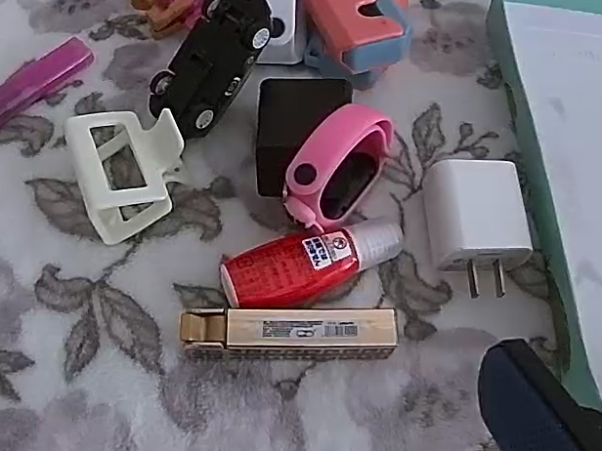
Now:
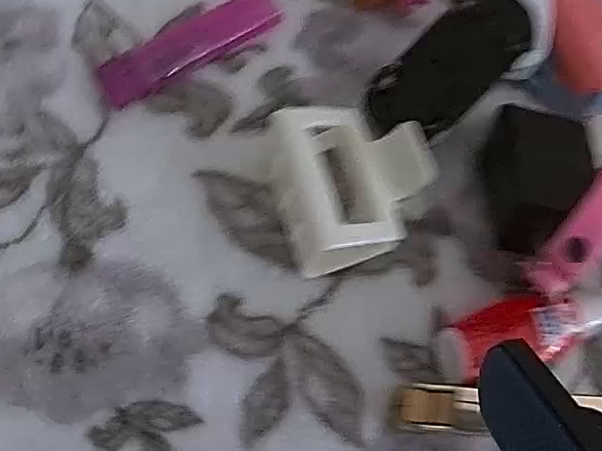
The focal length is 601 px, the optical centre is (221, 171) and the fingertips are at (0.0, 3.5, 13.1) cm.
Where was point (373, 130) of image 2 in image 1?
[151, 123]
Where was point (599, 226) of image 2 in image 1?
[325, 152]
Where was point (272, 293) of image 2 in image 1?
[83, 260]
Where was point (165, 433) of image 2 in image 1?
[7, 375]
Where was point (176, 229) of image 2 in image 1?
[11, 223]
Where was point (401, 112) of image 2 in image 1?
[167, 104]
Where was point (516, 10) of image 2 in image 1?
out of view
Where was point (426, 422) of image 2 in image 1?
[201, 340]
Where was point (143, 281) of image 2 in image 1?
out of view
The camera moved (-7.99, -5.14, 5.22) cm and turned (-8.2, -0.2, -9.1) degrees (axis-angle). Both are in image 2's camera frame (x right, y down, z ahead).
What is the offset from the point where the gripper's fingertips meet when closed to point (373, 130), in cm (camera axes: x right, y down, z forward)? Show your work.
In image 1: (151, 123)
Lens distortion: small
With the camera's turn undone = (151, 123) rotated by (8.2, 0.2, 9.1) degrees = (167, 25)
Disparity in x = 167 - 373 = -206 px
Pixels from centre = 167 - 221 = -54 px
Depth = (focal length * move right - pixels from centre * move ahead) / disparity = (601 * (-7.99) - (-54) * 5.22) / (-206) = (-4801.99 - (-281.88)) / (-206) = -4520.11 / (-206) = 21.9 cm
Right of the camera ~ 5.7 cm
Down from the camera ~ -1.5 cm
Offset = (right, down, depth) - fingertips = (5.7, -1.5, 21.9) - (0.0, 3.5, 13.1) = (5.7, -5.0, 8.8) cm
Would the fingertips close on that exact spot? no
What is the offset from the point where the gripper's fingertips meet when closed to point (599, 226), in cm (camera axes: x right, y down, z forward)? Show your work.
In image 1: (325, 152)
Lens distortion: too large to triangulate
Depth ~ 16.4 cm
Right of the camera ~ 12.1 cm
Down from the camera ~ 1.8 cm
Offset = (right, down, depth) - fingertips = (12.1, 1.8, 16.4) - (0.0, 3.5, 13.1) = (12.1, -1.7, 3.3) cm
Would the fingertips close on that exact spot? no
